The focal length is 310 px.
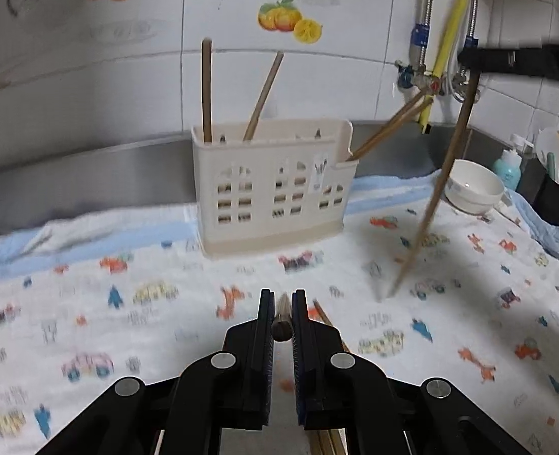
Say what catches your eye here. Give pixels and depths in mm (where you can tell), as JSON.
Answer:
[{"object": "white bowl", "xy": [475, 185]}, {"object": "cream slotted utensil holder", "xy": [275, 185], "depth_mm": 334}, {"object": "wooden chopstick", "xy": [281, 329]}, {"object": "teal bottle", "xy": [511, 166], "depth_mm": 500}, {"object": "patterned white cloth", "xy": [79, 323], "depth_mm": 261}]

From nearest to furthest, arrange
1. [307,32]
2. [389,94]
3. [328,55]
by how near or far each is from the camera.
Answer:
[307,32]
[328,55]
[389,94]

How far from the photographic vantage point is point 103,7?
0.25 m

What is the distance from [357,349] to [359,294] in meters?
0.07

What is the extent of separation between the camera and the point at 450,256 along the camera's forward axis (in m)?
0.40

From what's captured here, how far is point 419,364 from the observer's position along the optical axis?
10.21 inches

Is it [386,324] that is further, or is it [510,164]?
[510,164]

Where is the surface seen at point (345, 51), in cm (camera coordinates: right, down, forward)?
(10.3, -27.2, 42.0)

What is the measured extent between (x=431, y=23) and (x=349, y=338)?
54.6 centimetres

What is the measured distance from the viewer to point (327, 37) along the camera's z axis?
395mm

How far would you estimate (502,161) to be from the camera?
0.51m

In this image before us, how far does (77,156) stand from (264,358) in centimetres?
36.5

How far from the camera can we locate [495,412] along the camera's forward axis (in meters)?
0.20

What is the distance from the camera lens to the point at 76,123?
0.32 meters

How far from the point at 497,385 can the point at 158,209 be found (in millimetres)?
459

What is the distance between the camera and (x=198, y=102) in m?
0.38

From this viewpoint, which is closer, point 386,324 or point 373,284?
point 386,324

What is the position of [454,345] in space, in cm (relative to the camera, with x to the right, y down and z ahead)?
(18.4, 12.6, 27.5)
